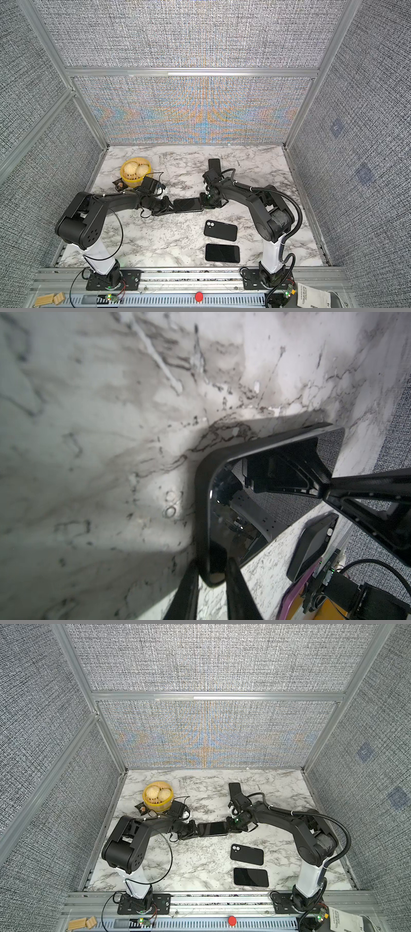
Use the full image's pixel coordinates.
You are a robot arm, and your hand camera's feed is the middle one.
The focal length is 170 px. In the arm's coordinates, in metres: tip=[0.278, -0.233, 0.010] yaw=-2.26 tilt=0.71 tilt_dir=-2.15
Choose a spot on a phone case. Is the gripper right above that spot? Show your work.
Phone case: at (201, 498)
Spot straight below the gripper: (208, 569)
Gap right in the image: about -0.003 m
Gap up in the image: about 0.042 m
Image right, in the arm's axes = (cos(yaw), sin(yaw)) = (cos(-2.26), sin(-2.26)) = (-0.636, -0.772)
Image up, in the arm's axes = (-sin(yaw), cos(yaw)) = (0.772, -0.636)
Move = gap right * image right + gap up * image up = -0.003 * (-0.636, -0.772) + 0.042 * (0.772, -0.636) = (0.034, -0.024) m
Goal = tip + move = (0.278, -0.233) + (0.034, -0.024) = (0.312, -0.257) m
Length of the move = sqrt(0.034^2 + (-0.024)^2) = 0.042 m
Lined up (within 0.02 m)? 0.042 >= 0.02, so no
